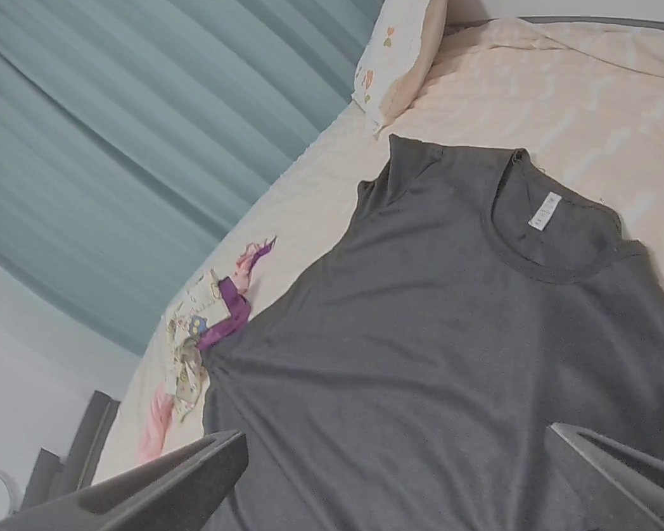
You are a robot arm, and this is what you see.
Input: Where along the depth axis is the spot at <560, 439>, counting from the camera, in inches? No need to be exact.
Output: About 3in.
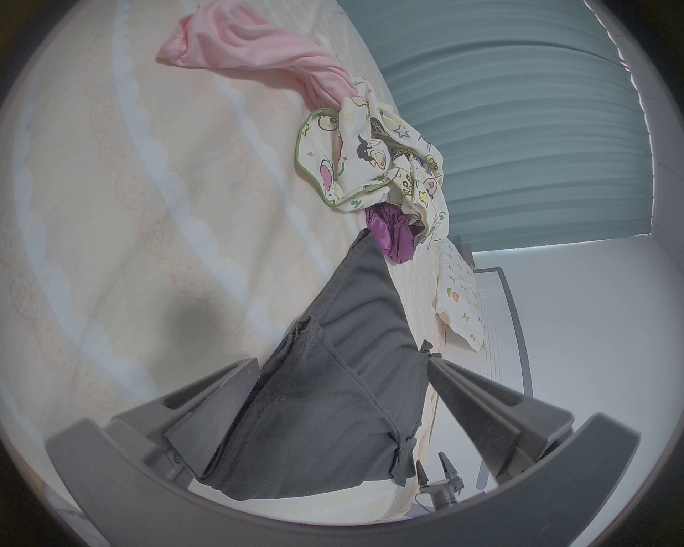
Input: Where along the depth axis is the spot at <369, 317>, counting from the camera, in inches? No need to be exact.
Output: About 9in.
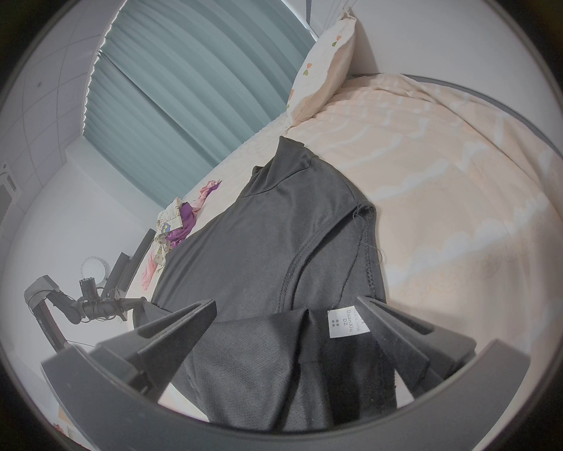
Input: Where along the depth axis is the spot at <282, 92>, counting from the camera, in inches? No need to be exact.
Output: About 43in.
